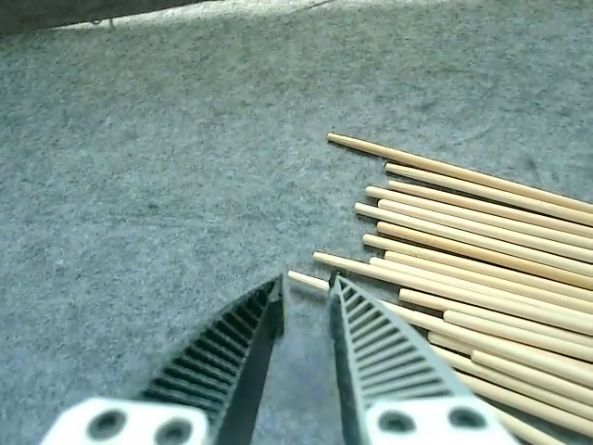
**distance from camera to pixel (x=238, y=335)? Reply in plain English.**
Pixel (x=238, y=335) lies at roughly 104 millimetres from the camera.

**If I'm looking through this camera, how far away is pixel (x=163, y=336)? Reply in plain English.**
Along the camera's viewing axis, pixel (x=163, y=336) is 206 millimetres out.

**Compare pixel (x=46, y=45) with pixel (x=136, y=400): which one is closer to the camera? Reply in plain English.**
Of pixel (x=46, y=45) and pixel (x=136, y=400), the lower depth value goes to pixel (x=136, y=400).

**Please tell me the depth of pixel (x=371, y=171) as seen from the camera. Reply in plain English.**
By my estimate, pixel (x=371, y=171) is 238 millimetres from the camera.

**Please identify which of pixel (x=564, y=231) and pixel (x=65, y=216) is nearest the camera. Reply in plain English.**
The nearer to the camera, of pixel (x=564, y=231) and pixel (x=65, y=216), is pixel (x=564, y=231).

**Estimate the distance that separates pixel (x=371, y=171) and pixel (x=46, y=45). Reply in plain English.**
The direct distance between pixel (x=371, y=171) and pixel (x=46, y=45) works out to 306 millimetres.

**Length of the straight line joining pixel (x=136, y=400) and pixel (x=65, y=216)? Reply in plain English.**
A straight line from pixel (x=136, y=400) to pixel (x=65, y=216) would be 210 millimetres long.

